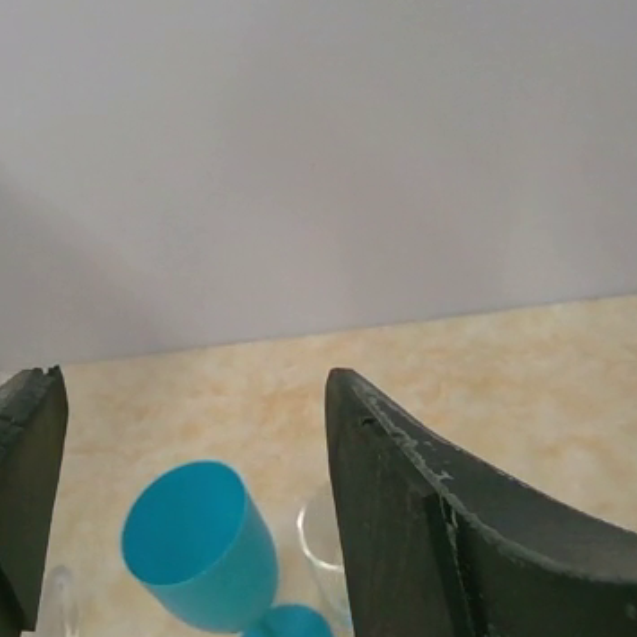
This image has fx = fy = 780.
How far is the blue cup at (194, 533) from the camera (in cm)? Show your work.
Physical size ≈ 10.1 cm
Endpoints: (148, 487), (268, 607)
Size in the image = √((268 − 148)² + (607 − 487)²) = 170 px
Depth = focal length × physical size / size in the image = 780 × 10.1 / 170 = 46.3 cm
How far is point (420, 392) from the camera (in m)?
0.67
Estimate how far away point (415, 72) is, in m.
0.58
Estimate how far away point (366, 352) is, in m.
0.73
